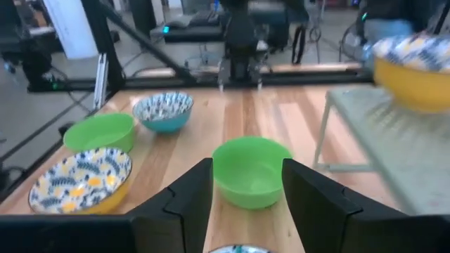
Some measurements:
> Where does the green bowl seen at (250, 169) sit laterally compared with the fingertips, in meters?
It's 0.028 meters right.
